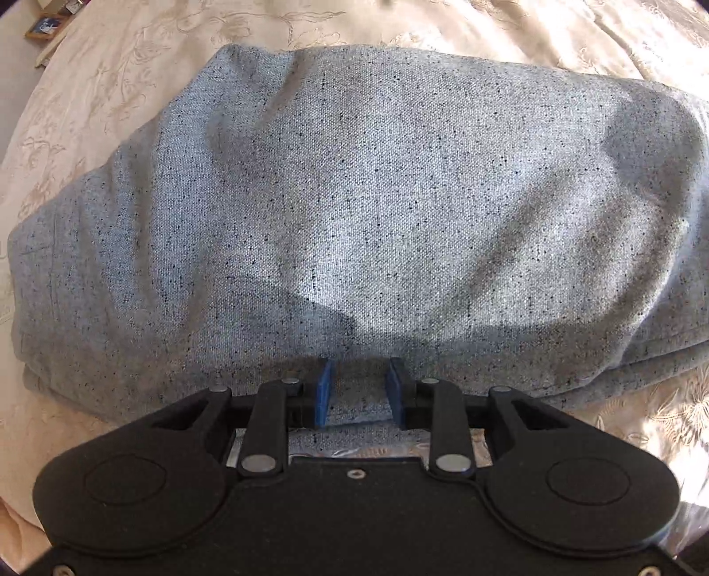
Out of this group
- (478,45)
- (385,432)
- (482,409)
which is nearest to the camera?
(482,409)

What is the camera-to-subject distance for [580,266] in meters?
0.14

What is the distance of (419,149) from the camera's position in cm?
14.6

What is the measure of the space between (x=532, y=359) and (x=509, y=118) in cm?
12.4

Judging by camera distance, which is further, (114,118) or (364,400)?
(114,118)

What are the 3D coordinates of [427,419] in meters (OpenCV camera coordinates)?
(0.021, 0.040, 0.094)

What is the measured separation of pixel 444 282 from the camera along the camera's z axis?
0.472 feet

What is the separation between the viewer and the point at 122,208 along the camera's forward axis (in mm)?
149

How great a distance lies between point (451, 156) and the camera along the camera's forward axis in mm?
146

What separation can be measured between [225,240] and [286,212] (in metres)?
0.03

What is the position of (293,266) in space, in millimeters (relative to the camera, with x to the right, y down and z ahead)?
(-30, -10, 146)

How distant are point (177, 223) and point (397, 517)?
163 mm

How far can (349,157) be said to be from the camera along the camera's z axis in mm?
144

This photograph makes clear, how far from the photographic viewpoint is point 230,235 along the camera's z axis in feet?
0.49

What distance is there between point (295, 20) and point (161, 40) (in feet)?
0.71

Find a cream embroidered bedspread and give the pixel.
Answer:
[111,79]

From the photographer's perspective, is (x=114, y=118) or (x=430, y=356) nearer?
(x=430, y=356)

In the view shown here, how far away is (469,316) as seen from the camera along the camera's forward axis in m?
0.14
